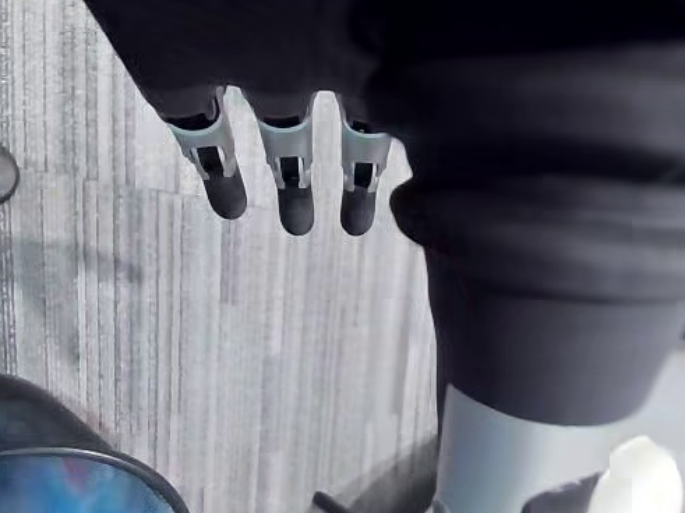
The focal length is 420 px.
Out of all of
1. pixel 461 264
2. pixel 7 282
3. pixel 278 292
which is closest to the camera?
pixel 461 264

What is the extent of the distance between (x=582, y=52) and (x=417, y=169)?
0.026m

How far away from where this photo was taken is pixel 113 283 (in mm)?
433

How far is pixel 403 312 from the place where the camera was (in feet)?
2.281

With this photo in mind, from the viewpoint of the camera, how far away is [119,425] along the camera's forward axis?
1.452 ft

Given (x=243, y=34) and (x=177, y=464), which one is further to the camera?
(x=177, y=464)

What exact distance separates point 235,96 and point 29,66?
0.178m

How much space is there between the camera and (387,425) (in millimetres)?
690

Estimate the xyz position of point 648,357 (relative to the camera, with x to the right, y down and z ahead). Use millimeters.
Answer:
(45, 15, 58)

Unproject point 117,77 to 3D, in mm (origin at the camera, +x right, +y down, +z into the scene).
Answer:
(-209, -166, 425)

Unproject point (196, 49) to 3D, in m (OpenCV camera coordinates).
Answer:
(-0.023, -0.032, 0.070)

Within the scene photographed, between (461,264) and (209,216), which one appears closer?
(461,264)

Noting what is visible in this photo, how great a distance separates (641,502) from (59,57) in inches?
32.90

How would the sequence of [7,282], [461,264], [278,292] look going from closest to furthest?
[461,264] → [7,282] → [278,292]

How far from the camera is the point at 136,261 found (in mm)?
445

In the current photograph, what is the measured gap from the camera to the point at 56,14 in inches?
15.55

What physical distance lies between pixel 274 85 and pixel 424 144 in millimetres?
30

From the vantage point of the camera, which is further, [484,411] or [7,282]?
[7,282]

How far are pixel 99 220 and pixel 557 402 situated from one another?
45.2 centimetres

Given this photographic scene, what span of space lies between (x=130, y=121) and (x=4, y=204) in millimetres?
129

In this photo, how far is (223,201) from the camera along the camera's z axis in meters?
0.172

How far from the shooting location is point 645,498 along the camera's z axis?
1.714 ft

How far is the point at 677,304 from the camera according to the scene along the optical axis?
53 millimetres
